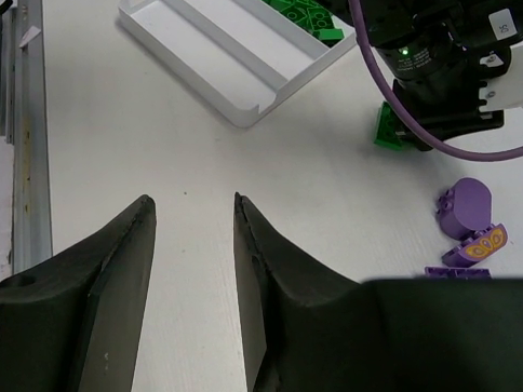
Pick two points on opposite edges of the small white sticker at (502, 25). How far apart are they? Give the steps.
True size ~ 2.1 cm
Opposite edges: (498, 12), (507, 37)
Apparent size = sqrt((507 - 498)**2 + (37 - 12)**2) = 27 px
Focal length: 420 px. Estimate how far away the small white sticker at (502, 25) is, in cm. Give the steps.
Depth = focal length * true size / apparent size = 420 * 2.1 / 27 = 32.7 cm
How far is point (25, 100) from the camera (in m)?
0.55
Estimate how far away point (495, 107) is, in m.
0.37
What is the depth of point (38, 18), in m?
0.63
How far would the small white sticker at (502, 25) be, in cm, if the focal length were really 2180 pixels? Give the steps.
Depth = focal length * true size / apparent size = 2180 * 2.1 / 27 = 169.6 cm
